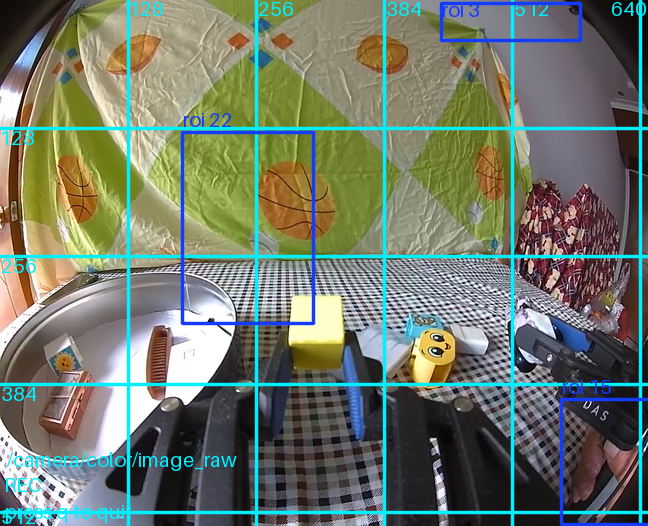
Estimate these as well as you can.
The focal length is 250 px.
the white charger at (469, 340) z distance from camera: 23.8 cm.
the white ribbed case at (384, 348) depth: 23.0 cm.
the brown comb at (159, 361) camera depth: 18.4 cm.
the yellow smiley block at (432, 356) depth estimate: 19.9 cm.
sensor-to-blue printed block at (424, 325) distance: 25.0 cm.
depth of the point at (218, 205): 44.1 cm.
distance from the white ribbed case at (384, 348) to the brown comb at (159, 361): 21.6 cm.
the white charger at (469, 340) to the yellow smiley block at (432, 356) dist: 8.1 cm.
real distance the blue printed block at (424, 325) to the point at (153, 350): 28.3 cm.
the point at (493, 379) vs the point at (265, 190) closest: The point at (493, 379).
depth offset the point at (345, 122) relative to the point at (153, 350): 22.9 cm.
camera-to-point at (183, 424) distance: 6.2 cm.
